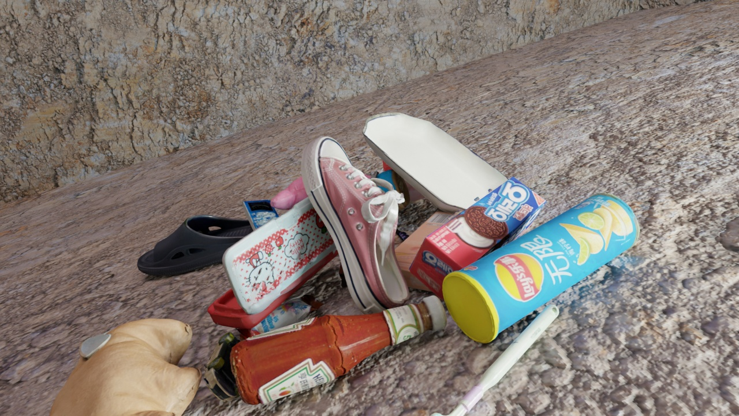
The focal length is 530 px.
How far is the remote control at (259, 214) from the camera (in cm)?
89.4
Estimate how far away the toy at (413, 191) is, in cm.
91.5
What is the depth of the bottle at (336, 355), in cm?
50.9
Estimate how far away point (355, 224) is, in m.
0.564
